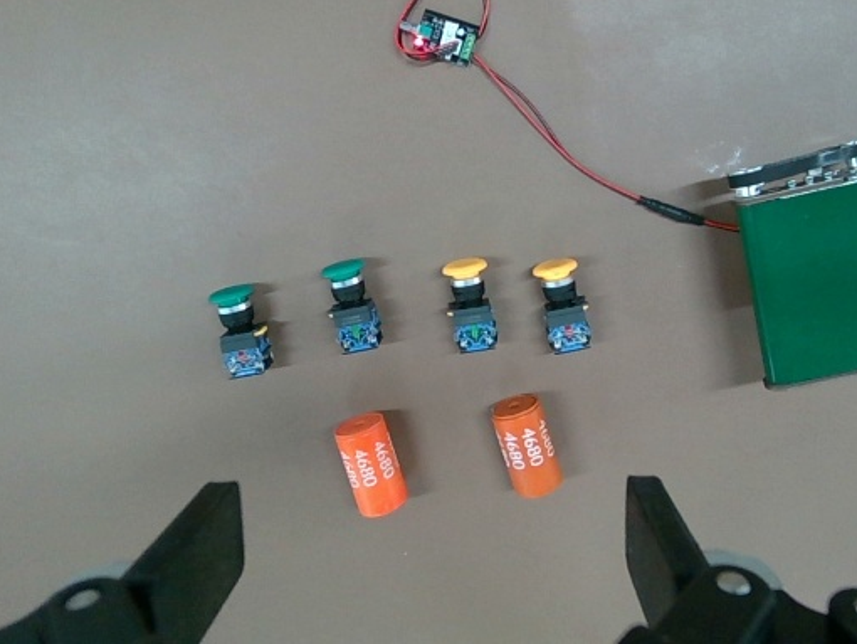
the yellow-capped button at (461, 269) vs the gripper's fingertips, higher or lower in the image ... higher
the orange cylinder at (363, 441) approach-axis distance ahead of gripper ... 15.4 inches
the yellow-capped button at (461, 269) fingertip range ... 15.4 inches
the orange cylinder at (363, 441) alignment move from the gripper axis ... 3.6 inches left and 5.6 inches down
